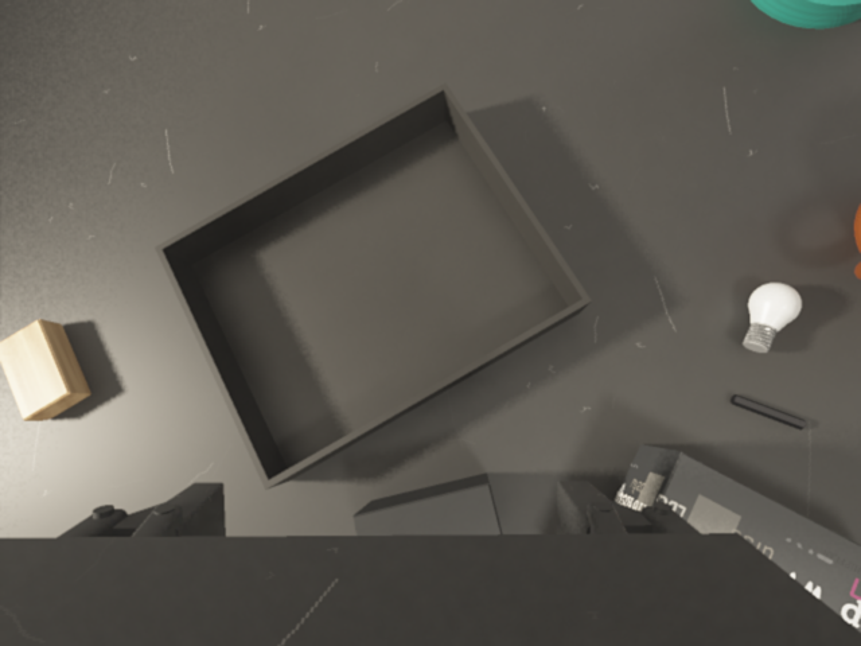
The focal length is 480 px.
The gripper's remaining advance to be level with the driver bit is 0.102 m.
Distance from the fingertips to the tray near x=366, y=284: 0.162 m.
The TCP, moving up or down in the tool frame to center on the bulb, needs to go 0.052 m up.
